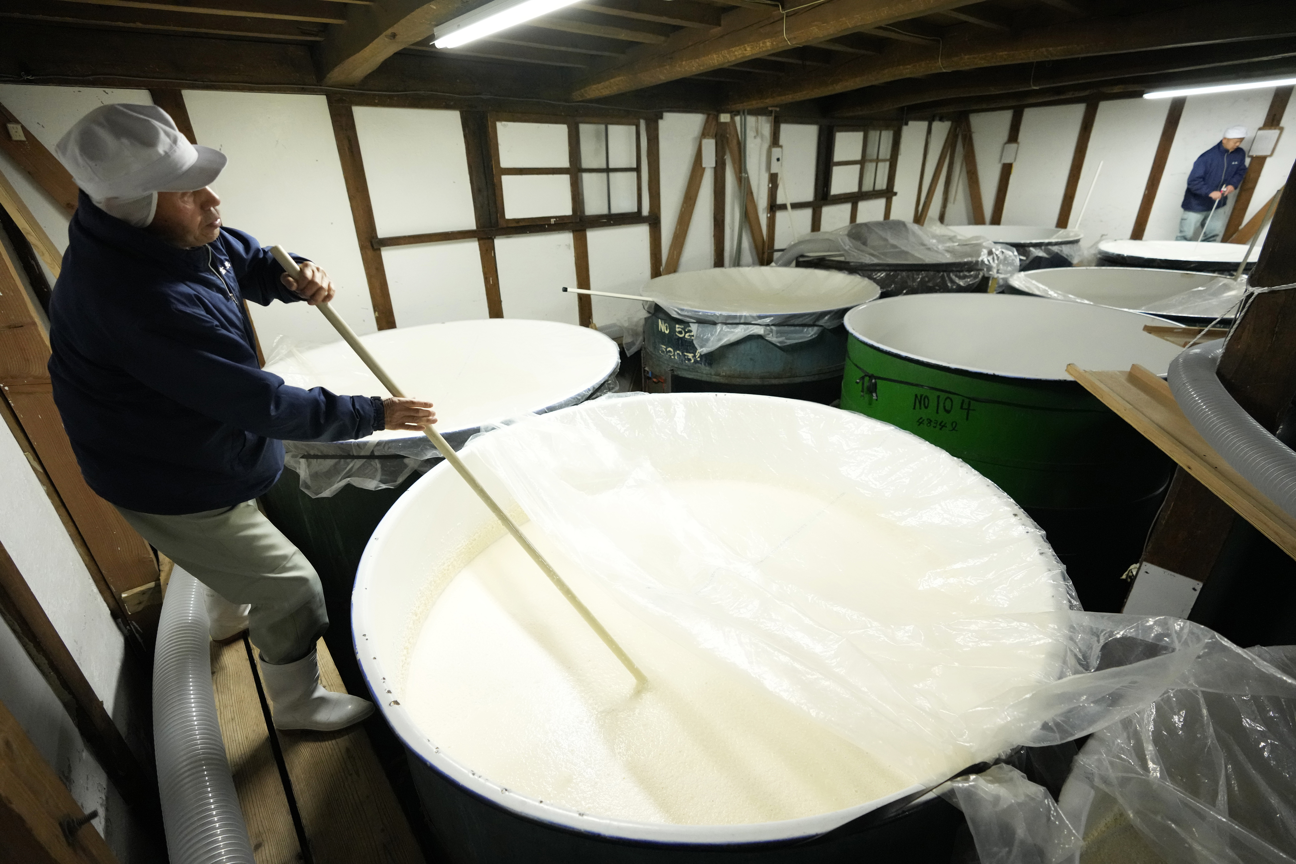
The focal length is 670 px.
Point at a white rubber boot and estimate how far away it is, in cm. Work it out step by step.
Pixel: (309, 698)
Edge pixels: (261, 676), (359, 720)
Size in the image = sqrt((359 - 261)^2 + (720 - 676)^2) = 107 px
Physical size: about 27.5 cm
Distance from the camera = focal length * physical size / size in the image = 670 * 27.5 / 107 = 172.2 cm
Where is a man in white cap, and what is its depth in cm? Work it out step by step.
Pixel: (195, 390)
Edge pixels: (101, 110), (309, 727)
Size in the image = sqrt((309 - 101)^2 + (727 - 110)^2) = 651 px
Physical size: about 135.2 cm
Distance from the camera = focal length * physical size / size in the image = 670 * 135.2 / 651 = 139.1 cm
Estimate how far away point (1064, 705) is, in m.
1.036
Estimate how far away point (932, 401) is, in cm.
237.9
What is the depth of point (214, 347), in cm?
133.8
